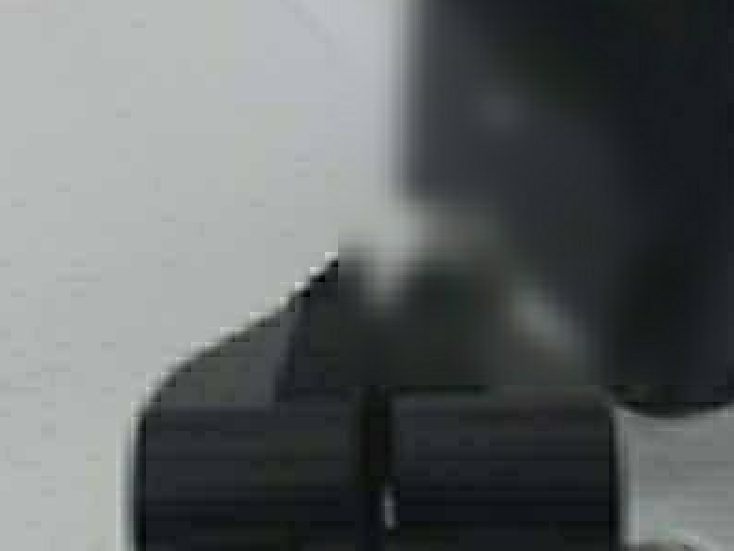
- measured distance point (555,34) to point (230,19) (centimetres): 76
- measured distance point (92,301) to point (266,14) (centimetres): 51
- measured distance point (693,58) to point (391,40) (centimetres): 60
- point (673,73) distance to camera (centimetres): 56
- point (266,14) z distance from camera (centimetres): 131
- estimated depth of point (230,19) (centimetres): 130
